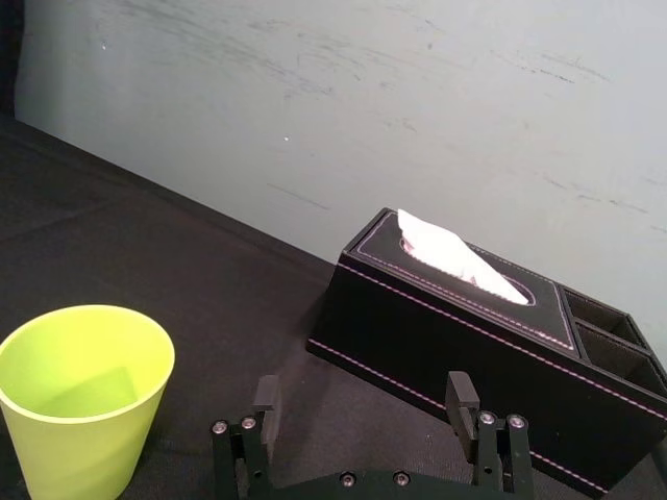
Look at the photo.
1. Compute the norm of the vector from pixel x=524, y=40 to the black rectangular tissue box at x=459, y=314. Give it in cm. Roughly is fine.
About 45 centimeters.
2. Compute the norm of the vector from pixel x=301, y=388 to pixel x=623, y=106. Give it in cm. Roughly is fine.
About 55 centimeters.
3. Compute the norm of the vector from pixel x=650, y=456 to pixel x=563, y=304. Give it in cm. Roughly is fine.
About 16 centimeters.
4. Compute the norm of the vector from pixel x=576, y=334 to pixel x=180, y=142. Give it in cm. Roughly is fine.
About 73 centimeters.
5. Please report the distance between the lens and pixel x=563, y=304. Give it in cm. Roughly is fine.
About 33 centimeters.
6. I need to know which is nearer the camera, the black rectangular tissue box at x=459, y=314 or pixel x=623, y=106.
The black rectangular tissue box at x=459, y=314.
